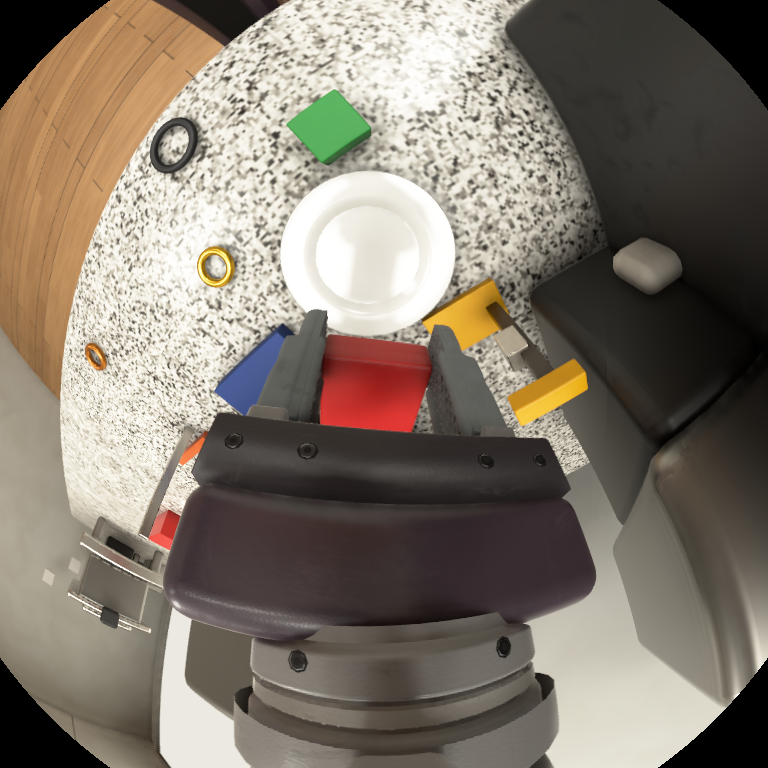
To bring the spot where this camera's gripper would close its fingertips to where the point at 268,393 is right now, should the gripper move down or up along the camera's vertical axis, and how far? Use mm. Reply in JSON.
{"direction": "down", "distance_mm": 27}

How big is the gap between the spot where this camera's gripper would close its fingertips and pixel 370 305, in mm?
149

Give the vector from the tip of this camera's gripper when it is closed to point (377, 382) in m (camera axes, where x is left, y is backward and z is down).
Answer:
(0.000, 0.009, 0.024)

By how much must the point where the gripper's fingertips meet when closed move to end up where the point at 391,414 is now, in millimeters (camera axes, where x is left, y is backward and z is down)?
(-7, -6, 41)

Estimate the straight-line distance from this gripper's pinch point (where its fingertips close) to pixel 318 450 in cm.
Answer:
9.9

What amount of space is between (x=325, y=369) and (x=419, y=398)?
52 millimetres

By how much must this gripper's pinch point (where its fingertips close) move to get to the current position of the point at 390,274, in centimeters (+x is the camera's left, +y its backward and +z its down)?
(-1.0, -11.8, -8.5)

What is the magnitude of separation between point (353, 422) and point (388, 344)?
0.160ft

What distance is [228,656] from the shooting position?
146mm

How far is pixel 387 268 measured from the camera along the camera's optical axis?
265 mm

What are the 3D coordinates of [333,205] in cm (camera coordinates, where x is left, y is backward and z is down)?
(4.5, -21.7, -16.0)

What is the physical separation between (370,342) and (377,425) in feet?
0.159

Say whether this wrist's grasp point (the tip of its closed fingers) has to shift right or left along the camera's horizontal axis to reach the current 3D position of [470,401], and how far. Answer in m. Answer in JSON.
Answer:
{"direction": "right", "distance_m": 0.035}

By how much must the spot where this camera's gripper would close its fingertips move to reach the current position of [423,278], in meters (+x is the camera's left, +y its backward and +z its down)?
(-0.042, -0.115, -0.080)

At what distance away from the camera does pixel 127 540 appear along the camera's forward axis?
3.704ft

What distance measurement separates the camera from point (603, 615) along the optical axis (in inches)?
16.65

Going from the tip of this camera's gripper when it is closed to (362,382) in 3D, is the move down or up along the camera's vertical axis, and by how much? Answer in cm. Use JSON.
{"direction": "down", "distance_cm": 2.4}

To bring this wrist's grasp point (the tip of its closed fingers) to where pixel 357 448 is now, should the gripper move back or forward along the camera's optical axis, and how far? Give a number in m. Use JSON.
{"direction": "back", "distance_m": 0.088}

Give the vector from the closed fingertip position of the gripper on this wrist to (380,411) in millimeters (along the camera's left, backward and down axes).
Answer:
(-1, -4, 39)

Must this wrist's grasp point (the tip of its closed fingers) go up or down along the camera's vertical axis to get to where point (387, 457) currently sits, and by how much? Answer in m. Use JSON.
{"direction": "down", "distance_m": 0.041}
